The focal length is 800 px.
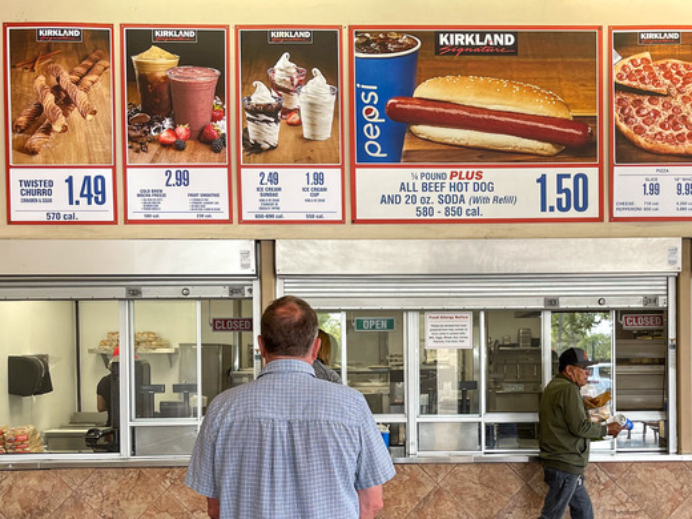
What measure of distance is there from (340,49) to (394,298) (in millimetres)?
1921

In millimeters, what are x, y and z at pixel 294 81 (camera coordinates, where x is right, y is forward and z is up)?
(-385, 6003, 1335)

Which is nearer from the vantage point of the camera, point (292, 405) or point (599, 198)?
point (292, 405)

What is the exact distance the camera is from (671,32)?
6.07m

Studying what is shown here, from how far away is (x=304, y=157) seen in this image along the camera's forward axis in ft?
19.7

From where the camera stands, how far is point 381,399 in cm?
613

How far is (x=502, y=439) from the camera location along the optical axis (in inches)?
241

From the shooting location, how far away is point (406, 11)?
19.8 feet

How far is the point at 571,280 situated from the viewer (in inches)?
236

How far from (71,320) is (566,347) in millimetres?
3777

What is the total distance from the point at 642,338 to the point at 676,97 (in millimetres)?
1863

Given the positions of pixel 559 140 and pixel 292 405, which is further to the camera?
pixel 559 140

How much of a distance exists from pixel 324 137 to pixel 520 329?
210cm

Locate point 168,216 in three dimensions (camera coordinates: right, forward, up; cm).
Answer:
(-132, 597, 32)

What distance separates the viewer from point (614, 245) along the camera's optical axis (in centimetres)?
591

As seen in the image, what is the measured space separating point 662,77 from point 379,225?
95.9 inches

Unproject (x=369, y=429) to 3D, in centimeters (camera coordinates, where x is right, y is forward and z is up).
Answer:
(9, 291, -62)

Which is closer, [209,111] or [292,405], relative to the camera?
[292,405]

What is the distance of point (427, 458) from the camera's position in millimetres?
5983

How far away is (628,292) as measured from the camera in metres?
6.01

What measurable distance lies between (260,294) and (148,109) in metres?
1.61
